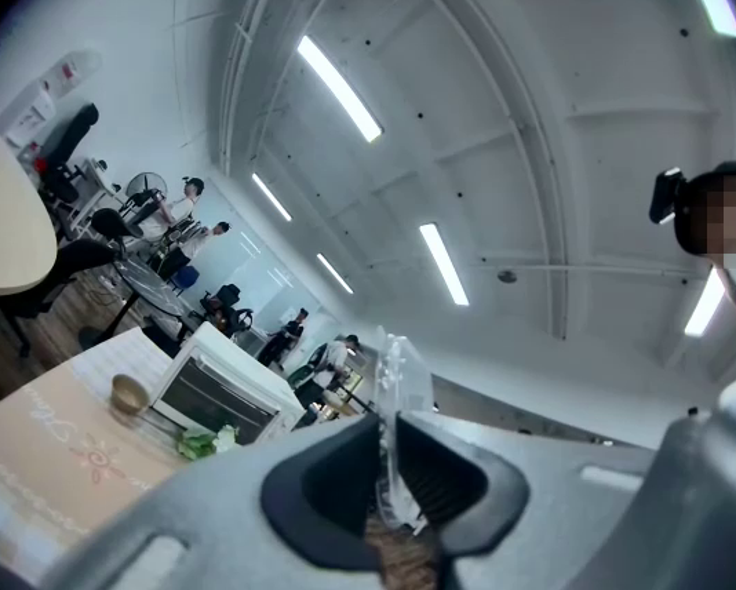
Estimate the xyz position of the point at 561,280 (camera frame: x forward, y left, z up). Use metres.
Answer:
(2.194, -2.632, 0.246)

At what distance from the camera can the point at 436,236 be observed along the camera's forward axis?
2.33m

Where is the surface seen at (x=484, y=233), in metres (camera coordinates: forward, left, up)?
(2.876, -1.766, 0.966)

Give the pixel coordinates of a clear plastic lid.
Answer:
[396, 372]

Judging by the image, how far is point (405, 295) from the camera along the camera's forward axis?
232.54 inches

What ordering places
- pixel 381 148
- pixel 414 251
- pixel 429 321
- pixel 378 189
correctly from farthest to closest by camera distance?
pixel 429 321 > pixel 414 251 > pixel 378 189 > pixel 381 148

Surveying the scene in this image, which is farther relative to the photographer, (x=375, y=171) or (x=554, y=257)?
(x=375, y=171)

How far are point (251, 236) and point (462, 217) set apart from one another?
198.31 inches

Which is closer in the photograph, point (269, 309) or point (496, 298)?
point (496, 298)

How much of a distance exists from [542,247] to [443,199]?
160.4 centimetres

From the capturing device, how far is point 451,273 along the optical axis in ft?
8.57

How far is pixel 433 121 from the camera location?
2136 mm

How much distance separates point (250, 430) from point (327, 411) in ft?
15.69

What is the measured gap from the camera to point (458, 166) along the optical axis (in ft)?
7.86

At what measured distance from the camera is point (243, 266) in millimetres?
5005

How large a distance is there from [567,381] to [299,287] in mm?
6336

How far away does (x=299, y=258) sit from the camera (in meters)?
5.82

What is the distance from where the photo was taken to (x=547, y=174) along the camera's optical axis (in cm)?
161.9
